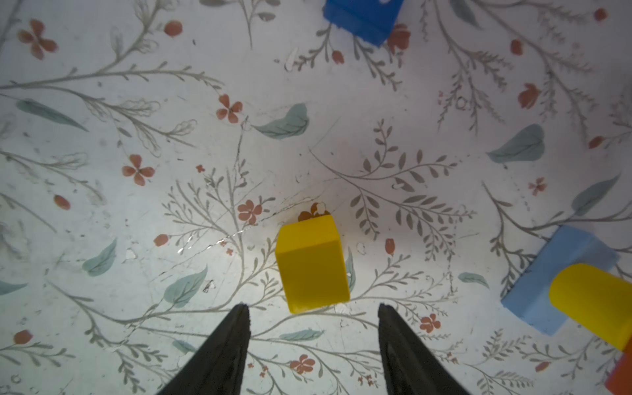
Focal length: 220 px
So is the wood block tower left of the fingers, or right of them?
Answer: Right
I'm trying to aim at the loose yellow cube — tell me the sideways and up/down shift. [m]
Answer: Right: 0.000 meters, up: 0.017 meters
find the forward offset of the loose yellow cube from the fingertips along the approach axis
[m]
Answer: 0.012 meters
